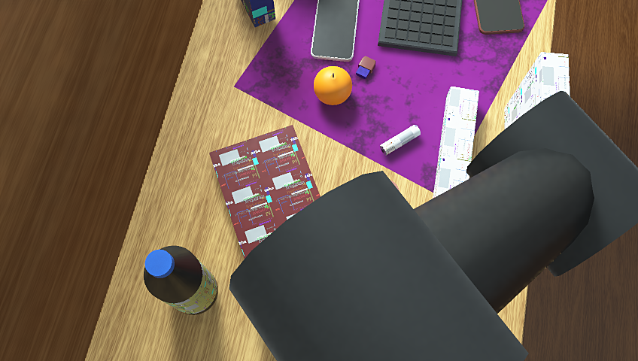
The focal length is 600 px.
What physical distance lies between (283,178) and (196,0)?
2.318 ft

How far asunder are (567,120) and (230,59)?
0.638m

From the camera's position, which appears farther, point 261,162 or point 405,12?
point 405,12

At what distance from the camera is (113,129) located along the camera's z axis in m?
1.094

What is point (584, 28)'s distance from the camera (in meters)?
1.797

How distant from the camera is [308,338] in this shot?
0.906 ft

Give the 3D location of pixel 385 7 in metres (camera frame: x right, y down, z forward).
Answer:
(0.111, -0.290, 1.004)

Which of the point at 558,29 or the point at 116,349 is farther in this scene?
the point at 558,29

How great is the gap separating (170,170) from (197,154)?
48mm

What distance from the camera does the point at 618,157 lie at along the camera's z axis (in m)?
0.468

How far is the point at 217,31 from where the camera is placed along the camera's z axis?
1.006 m

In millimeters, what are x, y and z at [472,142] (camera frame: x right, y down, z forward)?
(230, -57, 900)

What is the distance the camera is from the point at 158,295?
0.714 m

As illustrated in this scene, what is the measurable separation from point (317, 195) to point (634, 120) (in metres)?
1.230

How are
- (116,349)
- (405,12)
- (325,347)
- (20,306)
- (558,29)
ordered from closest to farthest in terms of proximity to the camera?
(325,347), (116,349), (20,306), (405,12), (558,29)

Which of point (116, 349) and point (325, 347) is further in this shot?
point (116, 349)

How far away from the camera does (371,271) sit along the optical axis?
0.274 meters

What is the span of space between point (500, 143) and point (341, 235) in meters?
0.247

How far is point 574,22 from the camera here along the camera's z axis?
180.5cm

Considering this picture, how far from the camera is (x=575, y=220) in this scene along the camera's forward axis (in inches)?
16.76

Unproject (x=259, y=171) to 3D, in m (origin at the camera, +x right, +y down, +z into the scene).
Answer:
(-0.088, -0.013, 0.890)

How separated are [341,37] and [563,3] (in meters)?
1.135

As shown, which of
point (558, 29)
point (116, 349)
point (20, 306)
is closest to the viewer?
point (116, 349)
